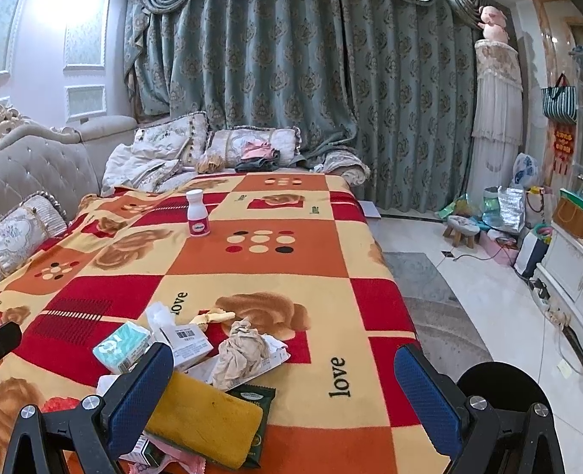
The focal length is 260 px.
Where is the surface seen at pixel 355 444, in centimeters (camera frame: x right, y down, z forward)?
(4.1, 12.2, 11.8)

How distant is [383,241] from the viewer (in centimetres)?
161.7

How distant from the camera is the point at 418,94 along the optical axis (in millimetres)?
1532

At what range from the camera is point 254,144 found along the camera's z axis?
4.735ft

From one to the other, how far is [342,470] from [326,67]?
187.8 centimetres

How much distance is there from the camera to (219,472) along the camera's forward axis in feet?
0.324

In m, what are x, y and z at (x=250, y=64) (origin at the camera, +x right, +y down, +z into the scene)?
(-0.246, -1.143, 1.448)

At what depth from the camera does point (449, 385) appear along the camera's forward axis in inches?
2.73

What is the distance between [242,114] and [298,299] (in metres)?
1.708

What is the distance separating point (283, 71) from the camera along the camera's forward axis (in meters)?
1.472

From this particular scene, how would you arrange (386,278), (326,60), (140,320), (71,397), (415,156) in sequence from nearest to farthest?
1. (71,397)
2. (140,320)
3. (386,278)
4. (326,60)
5. (415,156)

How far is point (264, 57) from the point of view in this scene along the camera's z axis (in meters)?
1.453

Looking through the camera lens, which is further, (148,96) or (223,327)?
(148,96)

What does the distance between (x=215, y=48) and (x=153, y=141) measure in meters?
0.790

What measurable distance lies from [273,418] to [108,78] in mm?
2449

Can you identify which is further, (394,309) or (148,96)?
(148,96)

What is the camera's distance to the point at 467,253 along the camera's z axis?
1.584 m

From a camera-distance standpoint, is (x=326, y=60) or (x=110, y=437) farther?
(x=326, y=60)

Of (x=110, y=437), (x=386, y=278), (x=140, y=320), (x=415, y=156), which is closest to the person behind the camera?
(x=110, y=437)

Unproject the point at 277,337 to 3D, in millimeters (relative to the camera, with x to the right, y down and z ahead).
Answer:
(-11, 80, 200)

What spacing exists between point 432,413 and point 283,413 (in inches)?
4.08

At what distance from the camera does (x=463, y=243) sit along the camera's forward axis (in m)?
1.678

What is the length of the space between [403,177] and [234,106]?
1334 millimetres
